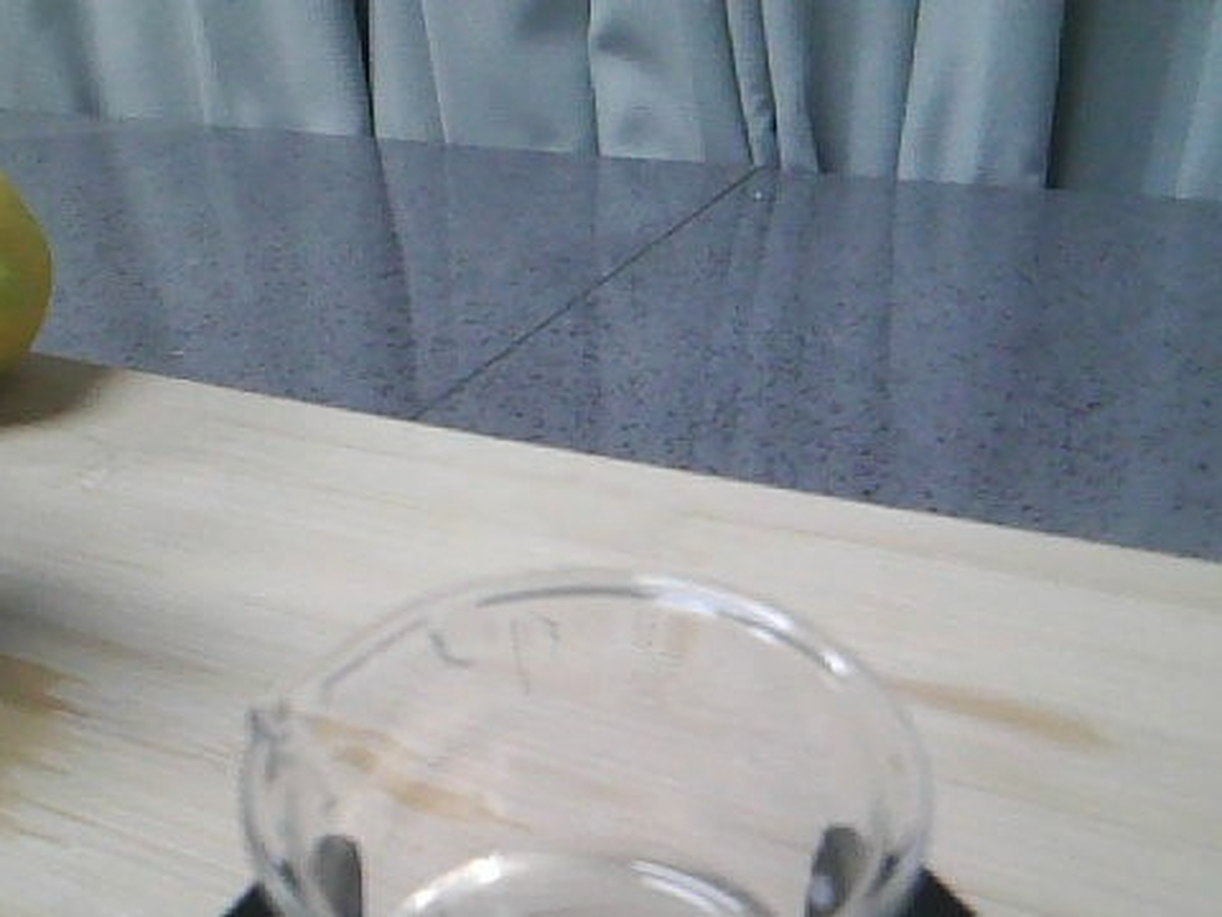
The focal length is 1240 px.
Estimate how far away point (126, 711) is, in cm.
19.8
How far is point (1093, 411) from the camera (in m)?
0.32
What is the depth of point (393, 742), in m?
0.11
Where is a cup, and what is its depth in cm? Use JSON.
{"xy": [586, 829], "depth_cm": 11.8}
